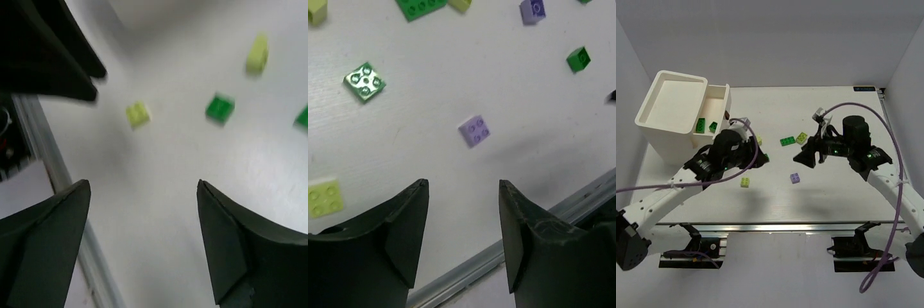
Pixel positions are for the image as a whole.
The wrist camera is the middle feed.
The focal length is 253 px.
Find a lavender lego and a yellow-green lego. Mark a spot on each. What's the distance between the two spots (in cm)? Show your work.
Lavender lego: at (475, 131), depth ≈ 35.0 cm
Yellow-green lego: at (324, 197), depth ≈ 25.9 cm
Difference across the image ≈ 17.7 cm
Depth difference = 35.0 − 25.9 = 9.1 cm
Total distance = √(difference across the image² + depth difference²) = √(17.7² + 9.1²) = 19.9 cm
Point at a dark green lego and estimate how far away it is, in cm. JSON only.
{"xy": [365, 81], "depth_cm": 27.8}
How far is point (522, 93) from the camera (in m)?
0.416
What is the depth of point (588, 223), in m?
0.502
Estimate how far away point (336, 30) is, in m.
0.278
